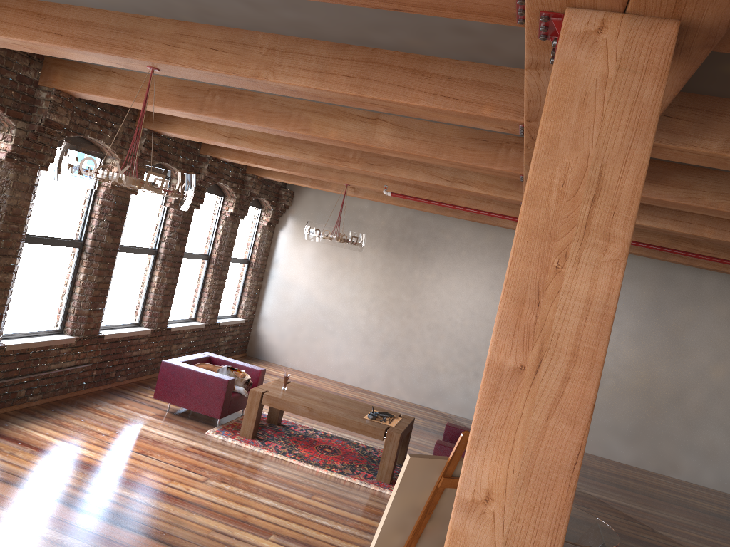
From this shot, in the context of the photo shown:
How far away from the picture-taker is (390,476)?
6571 mm

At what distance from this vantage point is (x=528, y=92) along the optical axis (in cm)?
253

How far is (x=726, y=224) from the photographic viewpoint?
557 cm

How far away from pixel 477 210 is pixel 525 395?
5403 mm

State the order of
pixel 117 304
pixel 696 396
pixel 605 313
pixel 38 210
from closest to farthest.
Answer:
pixel 605 313
pixel 38 210
pixel 117 304
pixel 696 396

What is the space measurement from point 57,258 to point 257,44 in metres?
4.29

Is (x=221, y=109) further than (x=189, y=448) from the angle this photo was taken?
No

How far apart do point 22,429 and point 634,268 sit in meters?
8.69

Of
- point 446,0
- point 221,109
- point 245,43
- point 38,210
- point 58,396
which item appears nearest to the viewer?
point 446,0

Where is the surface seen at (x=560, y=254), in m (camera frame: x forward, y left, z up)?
(1.67, -0.52, -0.03)

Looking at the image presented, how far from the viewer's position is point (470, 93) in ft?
10.6

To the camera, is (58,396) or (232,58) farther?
(58,396)

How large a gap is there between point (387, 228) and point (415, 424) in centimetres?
346

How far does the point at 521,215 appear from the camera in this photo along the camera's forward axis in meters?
1.71

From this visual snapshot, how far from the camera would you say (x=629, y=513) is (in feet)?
24.6

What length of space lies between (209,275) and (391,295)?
3.14 m

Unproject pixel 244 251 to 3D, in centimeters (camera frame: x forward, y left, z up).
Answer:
(1104, 211, -13)

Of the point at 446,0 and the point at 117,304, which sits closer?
the point at 446,0

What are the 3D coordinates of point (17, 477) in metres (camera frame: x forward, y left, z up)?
(4.91, 2.70, -1.81)

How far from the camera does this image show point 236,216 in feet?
32.9

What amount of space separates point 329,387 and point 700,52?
30.5 ft

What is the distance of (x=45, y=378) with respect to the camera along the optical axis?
6659mm

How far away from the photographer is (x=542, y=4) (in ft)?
5.71
